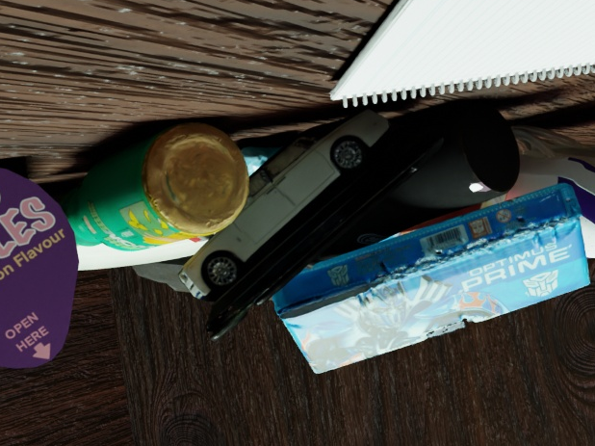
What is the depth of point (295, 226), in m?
0.55
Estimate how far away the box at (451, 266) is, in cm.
70.0
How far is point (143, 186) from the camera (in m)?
0.56
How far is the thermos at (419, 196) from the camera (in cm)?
72.3
